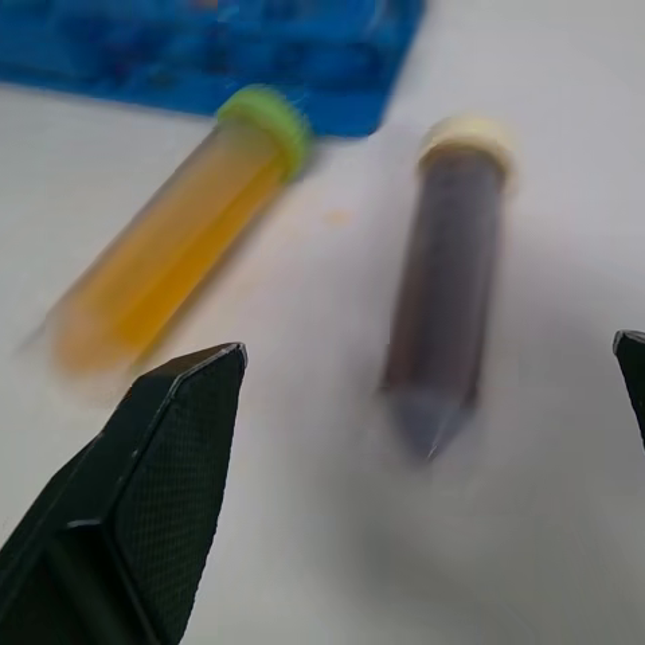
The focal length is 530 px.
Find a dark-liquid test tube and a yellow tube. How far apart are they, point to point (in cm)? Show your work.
Dark-liquid test tube: at (430, 386), depth ≈ 14.2 cm
Yellow tube: at (116, 312), depth ≈ 16.0 cm
Gap across the image ≈ 9.6 cm
Depth gap = 16.0 - 14.2 = 1.8 cm
Total distance = √(gap across the image² + depth gap²) = √(9.6² + 1.8²) = 9.8 cm
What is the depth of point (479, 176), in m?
0.181
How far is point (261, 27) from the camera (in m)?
0.210
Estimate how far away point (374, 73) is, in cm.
21.3
